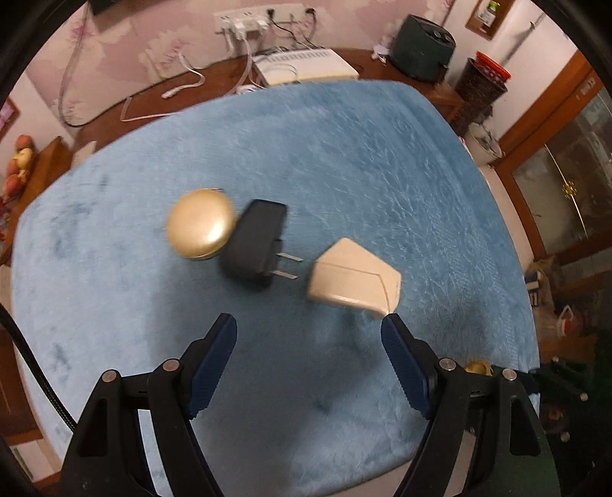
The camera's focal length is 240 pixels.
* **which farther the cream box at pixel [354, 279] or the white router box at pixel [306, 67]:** white router box
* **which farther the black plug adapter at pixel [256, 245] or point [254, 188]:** point [254, 188]
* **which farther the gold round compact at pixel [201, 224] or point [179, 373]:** gold round compact at pixel [201, 224]
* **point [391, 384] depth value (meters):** 0.149
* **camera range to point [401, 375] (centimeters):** 8.4
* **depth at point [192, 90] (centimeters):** 58.9
